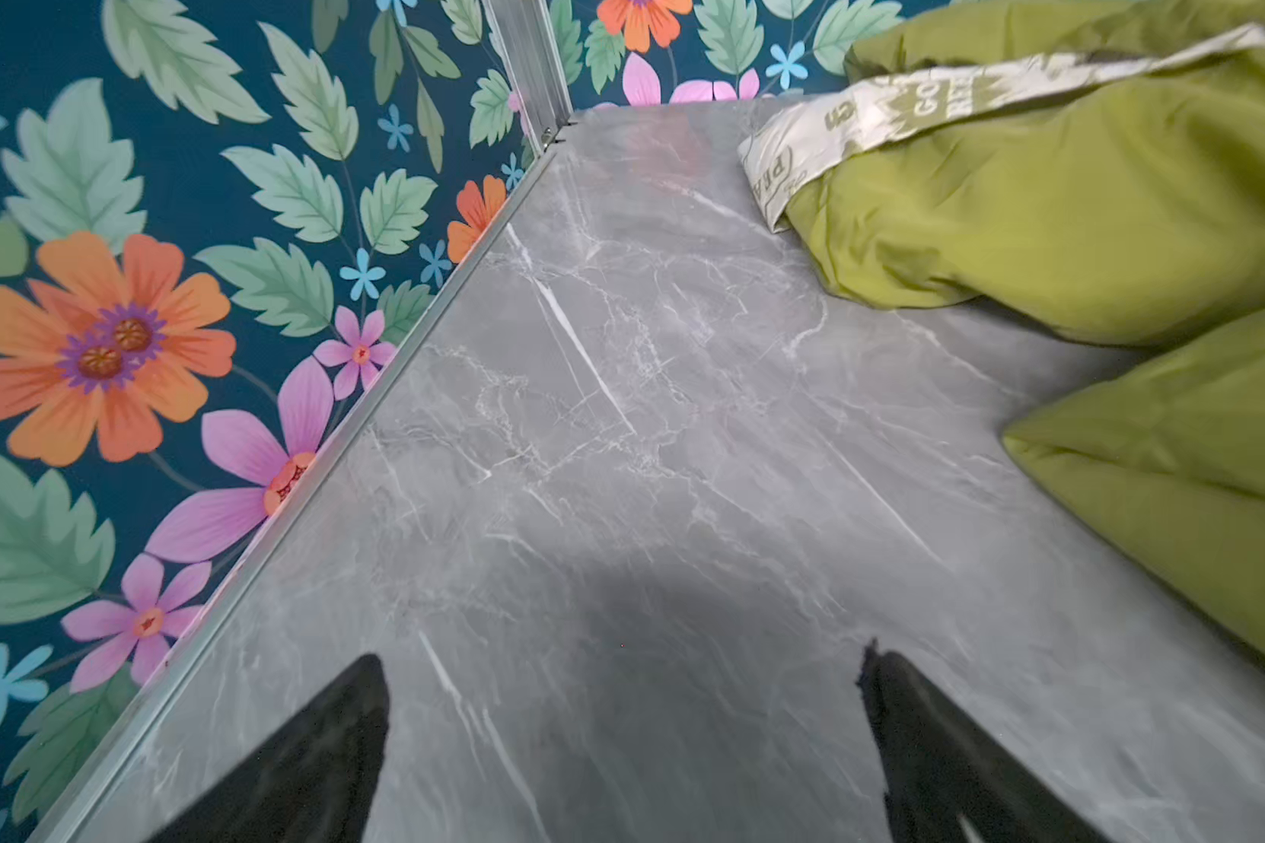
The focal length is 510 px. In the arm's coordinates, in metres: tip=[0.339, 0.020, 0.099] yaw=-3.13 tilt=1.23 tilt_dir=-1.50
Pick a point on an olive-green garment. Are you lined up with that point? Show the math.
Olive-green garment: at (1117, 205)
Going straight down, the gripper lands at: (680, 773)
Offset right in the image ~ 0.176 m
Offset up in the image ~ 0.140 m
Image right, in the arm's axes = (cos(yaw), sin(yaw)) = (cos(-3.13), sin(-3.13)) = (-1.000, -0.012)
Image up, in the arm's axes = (-sin(yaw), cos(yaw)) = (0.012, -1.000)
Move = offset right * image right + offset up * image up = 0.176 * (-1.000, -0.012) + 0.140 * (0.012, -1.000) = (-0.174, -0.142) m
Target = tip + move = (0.339, 0.020) + (-0.174, -0.142) = (0.165, -0.122) m
Length of the move = sqrt((-0.174)**2 + (-0.142)**2) = 0.225 m
Lined up (within 0.02 m)? 0.225 >= 0.02, so no
